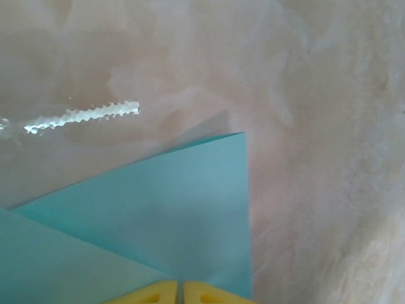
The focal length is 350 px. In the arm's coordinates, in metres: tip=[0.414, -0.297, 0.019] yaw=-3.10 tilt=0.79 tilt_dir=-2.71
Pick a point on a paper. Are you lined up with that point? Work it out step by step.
Paper: pixel (165, 213)
Where the gripper would land if it went straight down: (173, 293)
Error right in the image ≈ -0.003 m
Error up in the image ≈ 0.024 m
Image right, in the arm's axes = (cos(yaw), sin(yaw)) = (cos(-3.10), sin(-3.10)) = (-0.999, -0.042)
Image up, in the arm's axes = (-sin(yaw), cos(yaw)) = (0.042, -0.999)
Move = error right × image right + error up × image up = -0.003 × (-0.999, -0.042) + 0.024 × (0.042, -0.999) = (0.004, -0.024) m
New position = tip + move = (0.414, -0.297) + (0.004, -0.024) = (0.418, -0.321) m
Distance to move = √(0.004² + (-0.024)²) = 0.024 m
Lined up (within 0.02 m)? 0.024 ≥ 0.02, so no
